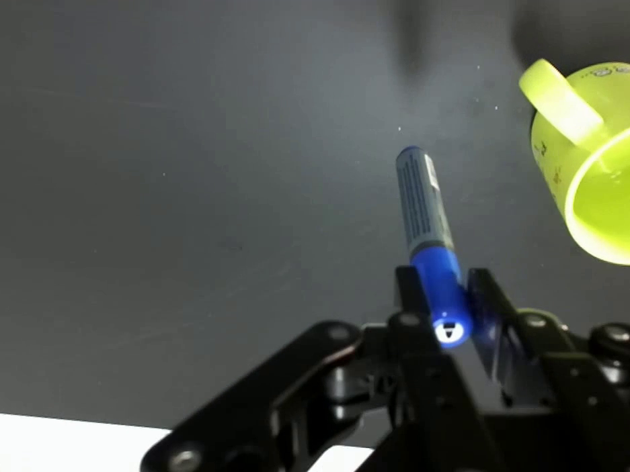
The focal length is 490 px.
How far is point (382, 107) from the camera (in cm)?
33.3
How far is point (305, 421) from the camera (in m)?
0.11
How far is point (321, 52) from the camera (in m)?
0.31
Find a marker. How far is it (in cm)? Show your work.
Position in the image: (431, 254)
Opposite edges: (409, 252), (452, 241)
Size in the image = √((452 - 409)² + (252 - 241)²) = 44 px
Real size ≈ 1.7 cm
Depth = focal length × real size / size in the image = 490 × 1.7 / 44 = 18.9 cm
